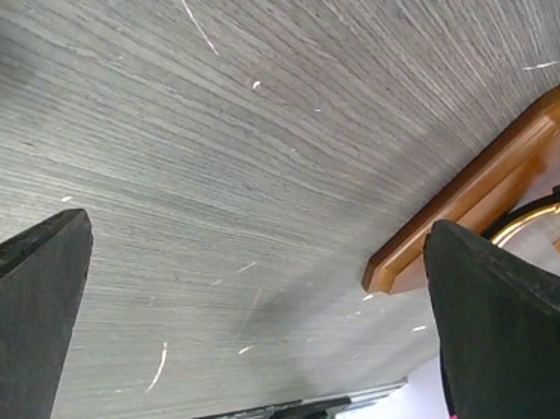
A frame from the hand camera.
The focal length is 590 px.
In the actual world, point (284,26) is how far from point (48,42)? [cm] 6.9 cm
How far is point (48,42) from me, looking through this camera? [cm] 13.9 cm
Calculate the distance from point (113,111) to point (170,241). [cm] 8.9 cm
